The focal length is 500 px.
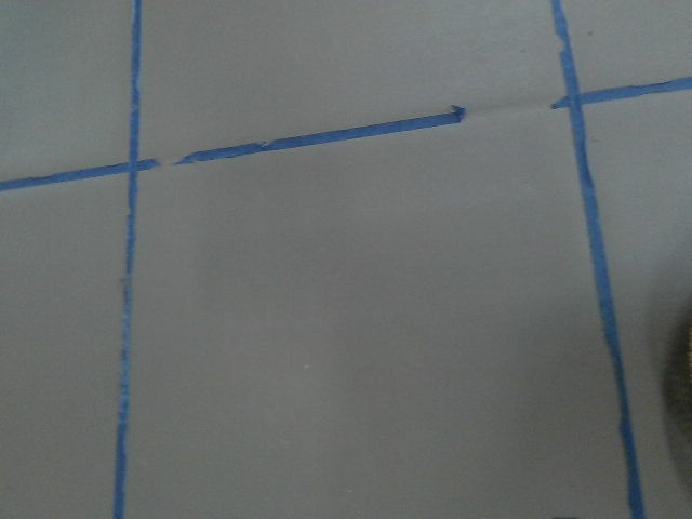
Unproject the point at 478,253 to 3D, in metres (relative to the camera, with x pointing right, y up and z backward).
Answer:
(0.105, 0.003, -0.400)

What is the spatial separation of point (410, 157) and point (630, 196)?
175 millimetres

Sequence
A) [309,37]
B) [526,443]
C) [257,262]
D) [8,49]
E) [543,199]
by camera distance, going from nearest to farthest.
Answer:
[526,443], [543,199], [257,262], [309,37], [8,49]

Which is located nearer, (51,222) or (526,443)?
(526,443)

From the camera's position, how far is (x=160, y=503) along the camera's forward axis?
1.337 ft

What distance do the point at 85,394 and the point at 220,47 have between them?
1.129 feet

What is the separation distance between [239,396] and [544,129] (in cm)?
33.3

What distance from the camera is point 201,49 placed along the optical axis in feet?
1.600

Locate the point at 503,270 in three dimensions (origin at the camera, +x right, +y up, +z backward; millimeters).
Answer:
(123, -10, -393)

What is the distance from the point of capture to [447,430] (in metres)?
0.378

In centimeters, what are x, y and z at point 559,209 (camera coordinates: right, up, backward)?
(16.7, 3.8, -39.5)

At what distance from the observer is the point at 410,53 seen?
445 mm

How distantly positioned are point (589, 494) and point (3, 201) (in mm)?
578

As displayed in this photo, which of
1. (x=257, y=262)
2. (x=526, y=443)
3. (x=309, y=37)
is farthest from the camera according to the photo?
(x=309, y=37)

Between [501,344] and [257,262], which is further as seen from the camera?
[257,262]

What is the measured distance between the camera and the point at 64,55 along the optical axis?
51.8cm

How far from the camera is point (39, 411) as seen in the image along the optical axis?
44.4cm

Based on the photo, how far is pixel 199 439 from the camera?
412 millimetres

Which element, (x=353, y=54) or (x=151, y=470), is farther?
(x=353, y=54)

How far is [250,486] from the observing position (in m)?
0.397

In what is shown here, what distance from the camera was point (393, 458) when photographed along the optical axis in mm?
382

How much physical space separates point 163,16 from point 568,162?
1.352 feet

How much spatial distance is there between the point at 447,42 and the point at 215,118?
0.726ft
